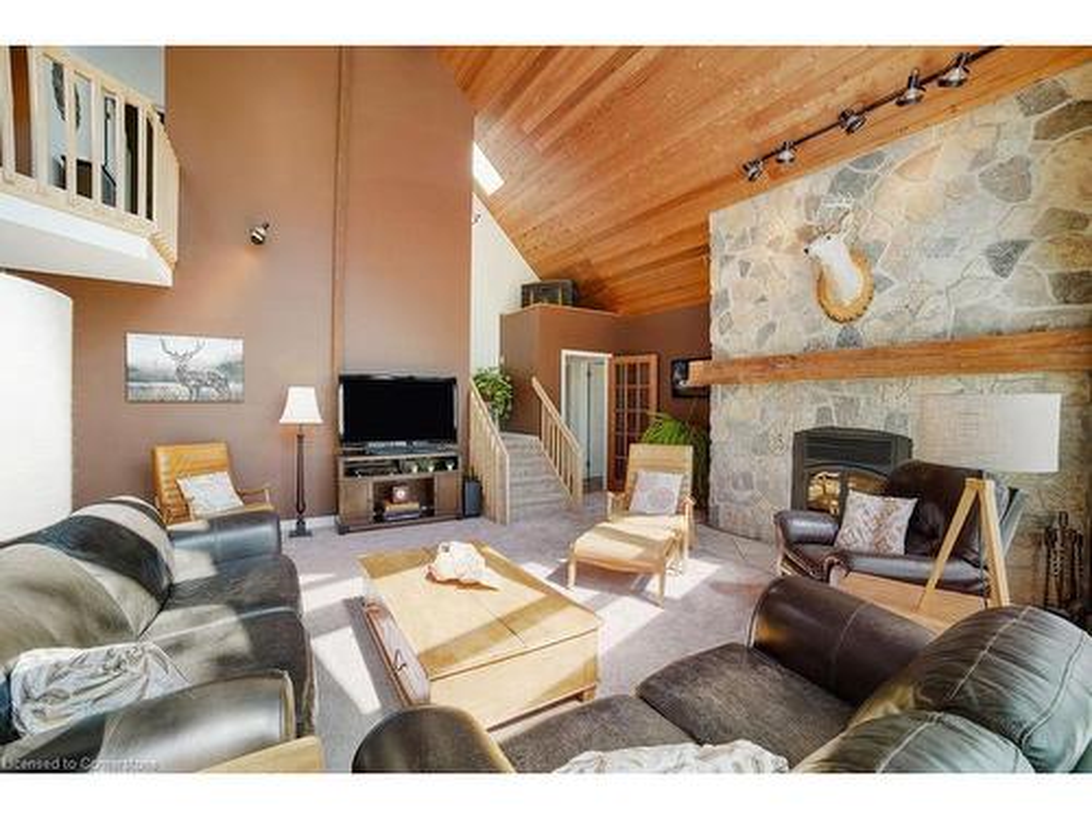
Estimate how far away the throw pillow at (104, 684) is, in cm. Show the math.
Edge pixels: (0, 722), (176, 667)
True span ≈ 40.0 cm
Span in the image = √((176 - 0)² + (722 - 667)²) = 184 px
Focal length ≈ 460 px
Depth = focal length · true span / span in the image = 460 · 40.0 / 184 = 100.0 cm
